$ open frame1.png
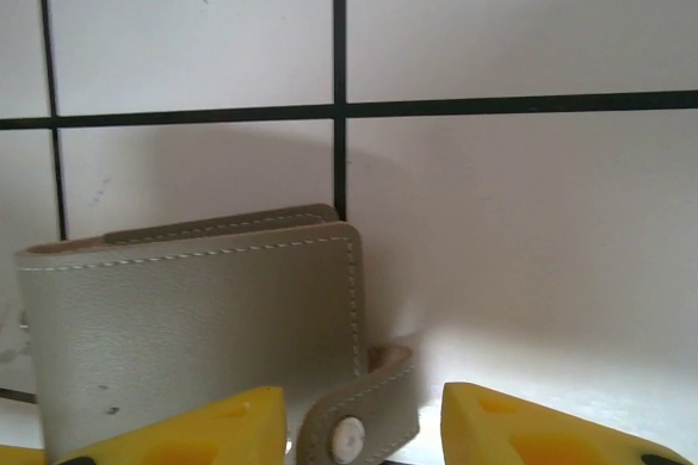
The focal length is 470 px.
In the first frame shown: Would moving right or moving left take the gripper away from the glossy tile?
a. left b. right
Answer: b
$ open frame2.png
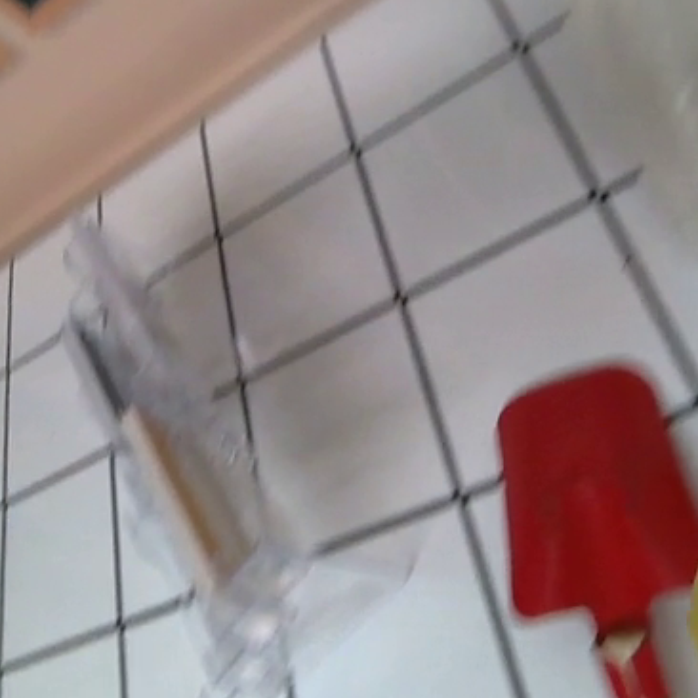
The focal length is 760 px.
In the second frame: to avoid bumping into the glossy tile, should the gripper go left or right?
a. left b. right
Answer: a
